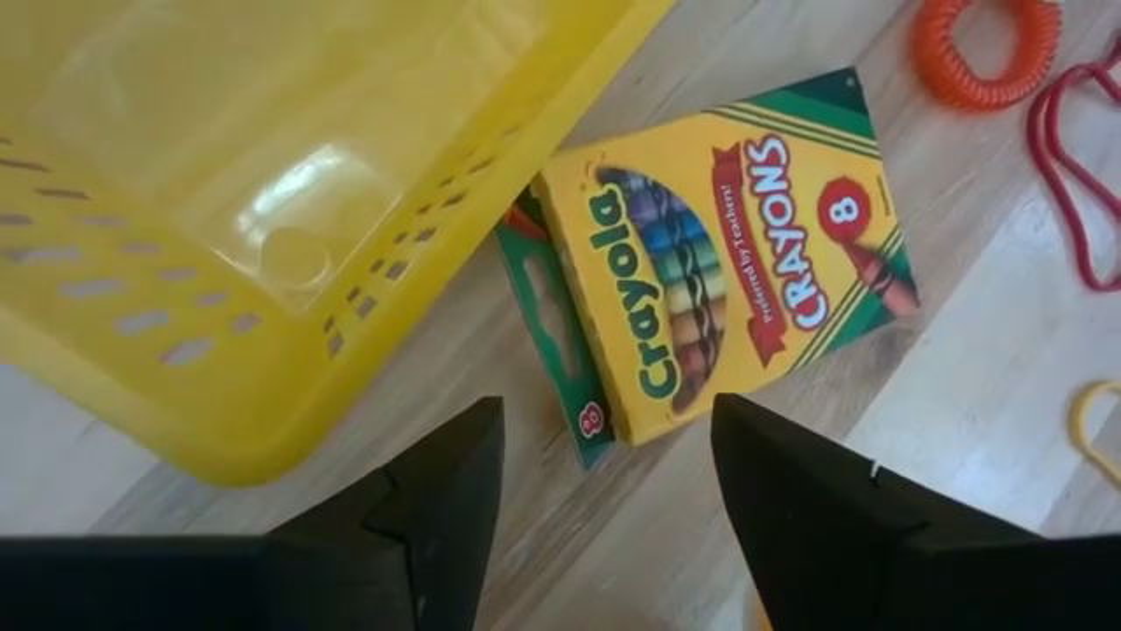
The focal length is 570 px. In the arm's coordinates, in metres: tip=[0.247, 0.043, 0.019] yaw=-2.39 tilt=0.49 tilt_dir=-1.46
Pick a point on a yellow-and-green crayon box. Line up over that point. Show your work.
Yellow-and-green crayon box: at (727, 246)
Where the gripper would land: (577, 406)
Error right in the image ~ 0.036 m
Error up in the image ~ 0.038 m
Image right, in the arm's axes = (cos(yaw), sin(yaw)) = (cos(-2.39), sin(-2.39)) = (-0.731, -0.683)
Image up, in the arm's axes = (-sin(yaw), cos(yaw)) = (0.683, -0.731)
Move = error right * image right + error up * image up = 0.036 * (-0.731, -0.683) + 0.038 * (0.683, -0.731) = (0.000, -0.052) m
New position = tip + move = (0.247, 0.043) + (0.000, -0.052) = (0.247, -0.009) m
Distance to move = sqrt(0.000**2 + (-0.052)**2) = 0.052 m
Lined up already (within 0.02 m)? 0.052 >= 0.02, so no
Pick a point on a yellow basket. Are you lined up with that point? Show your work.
Yellow basket: at (230, 209)
Where the gripper would land: (577, 406)
Error right in the image ~ -0.074 m
Error up in the image ~ 0.041 m
Image right, in the arm's axes = (cos(yaw), sin(yaw)) = (cos(-2.39), sin(-2.39)) = (-0.731, -0.683)
Image up, in the arm's axes = (-sin(yaw), cos(yaw)) = (0.683, -0.731)
Move = error right * image right + error up * image up = -0.074 * (-0.731, -0.683) + 0.041 * (0.683, -0.731) = (0.082, 0.021) m
New position = tip + move = (0.247, 0.043) + (0.082, 0.021) = (0.329, 0.064) m
Distance to move = sqrt(0.082**2 + 0.021**2) = 0.085 m
Lined up (within 0.02 m)? 0.085 >= 0.02, so no
